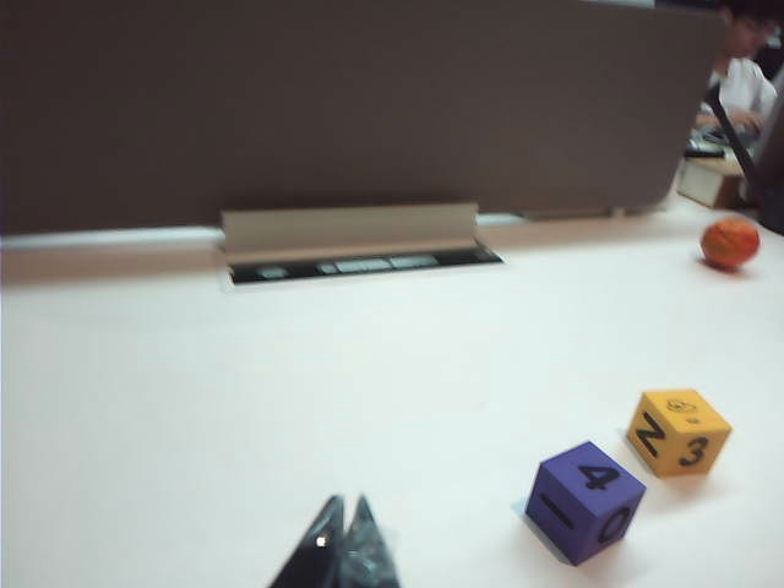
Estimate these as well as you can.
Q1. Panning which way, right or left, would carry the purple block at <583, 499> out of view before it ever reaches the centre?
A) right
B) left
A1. B

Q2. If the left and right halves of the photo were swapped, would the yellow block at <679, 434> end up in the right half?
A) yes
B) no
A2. B

